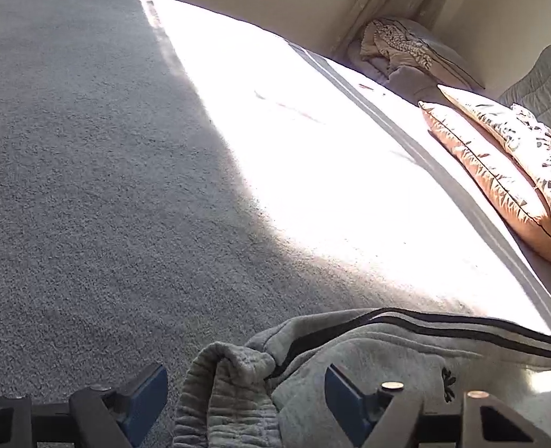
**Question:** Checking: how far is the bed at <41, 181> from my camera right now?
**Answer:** Somewhere near 10.5 in.

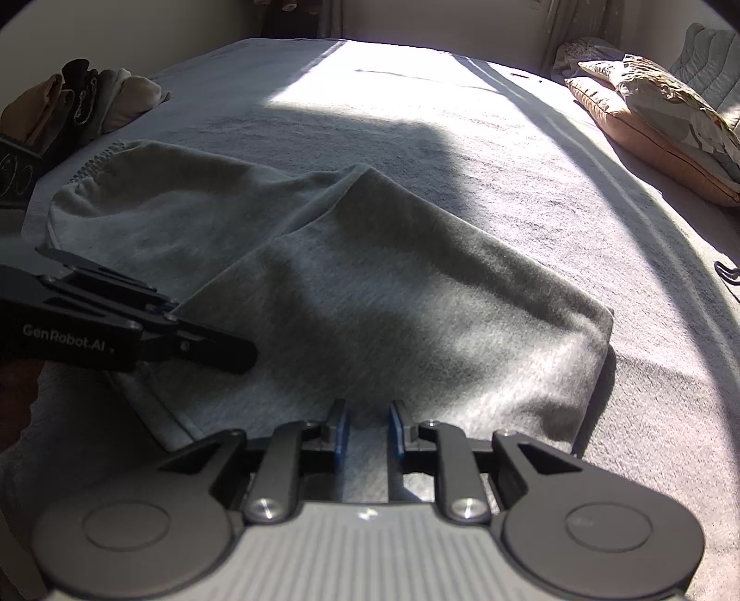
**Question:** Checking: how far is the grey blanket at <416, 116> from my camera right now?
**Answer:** Somewhere near 17.9 in.

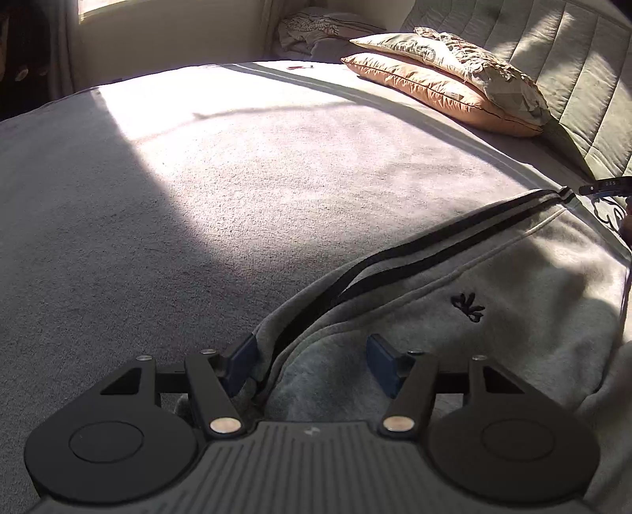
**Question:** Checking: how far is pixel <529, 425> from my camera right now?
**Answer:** Somewhere near 1.9 in.

